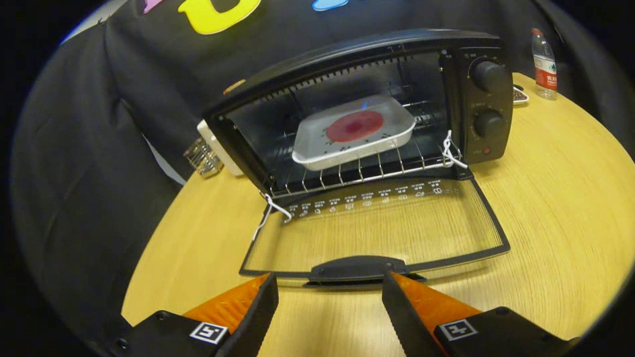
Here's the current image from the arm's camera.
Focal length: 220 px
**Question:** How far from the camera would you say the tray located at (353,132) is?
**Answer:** 25.6 centimetres.

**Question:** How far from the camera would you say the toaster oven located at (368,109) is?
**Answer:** 28.5 centimetres.

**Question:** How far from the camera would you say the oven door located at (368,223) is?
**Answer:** 24.0 centimetres.

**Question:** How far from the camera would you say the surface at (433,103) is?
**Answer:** 23.7 centimetres.

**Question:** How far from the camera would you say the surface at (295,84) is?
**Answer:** 19.0 centimetres.

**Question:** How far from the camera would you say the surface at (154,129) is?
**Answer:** 73.9 centimetres.

